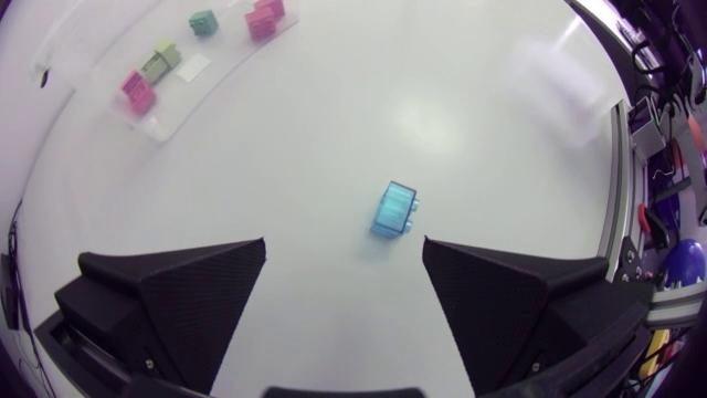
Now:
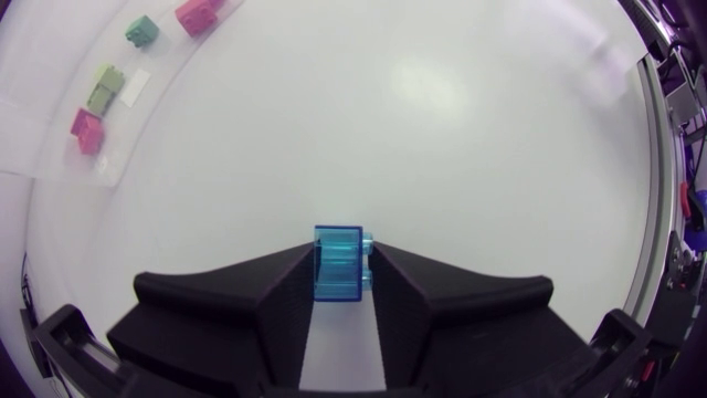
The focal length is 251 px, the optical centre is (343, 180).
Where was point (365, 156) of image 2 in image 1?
[379, 146]
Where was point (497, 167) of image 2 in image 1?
[468, 167]
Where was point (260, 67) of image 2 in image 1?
[310, 76]
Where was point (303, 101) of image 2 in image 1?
[341, 105]
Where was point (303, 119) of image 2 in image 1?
[340, 117]
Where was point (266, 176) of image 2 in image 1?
[309, 149]
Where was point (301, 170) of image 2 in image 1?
[335, 149]
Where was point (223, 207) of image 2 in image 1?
[272, 166]
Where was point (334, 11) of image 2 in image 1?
[367, 47]
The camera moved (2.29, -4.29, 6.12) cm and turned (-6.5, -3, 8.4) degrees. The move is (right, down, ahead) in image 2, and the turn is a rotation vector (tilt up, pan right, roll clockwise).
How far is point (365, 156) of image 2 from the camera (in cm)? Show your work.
In image 1: (379, 146)
Lens distortion: small
Corrected for the turn = (379, 146) rotated by (6.5, 3, -8.4) degrees = (386, 110)
Disparity in y = 110 − 156 = -46 px
Pixels from centre = 110 − 180 = -70 px
Depth = (focal length × move down − pixels from centre × move ahead) ÷ disparity = (251 × (-4.29) − (-70) × 6.12) ÷ (-46) = (-1076.79 − (-428.4)) ÷ (-46) = -648.39 ÷ (-46) = 14.1 cm
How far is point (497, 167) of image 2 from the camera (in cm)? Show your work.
In image 1: (468, 167)
Lens distortion: too large to triangulate
Depth by eye ≈ 13.1 cm
